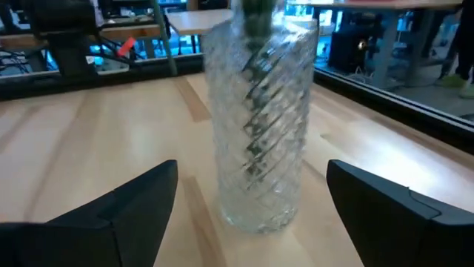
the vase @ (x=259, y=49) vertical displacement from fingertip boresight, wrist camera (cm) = up: 5
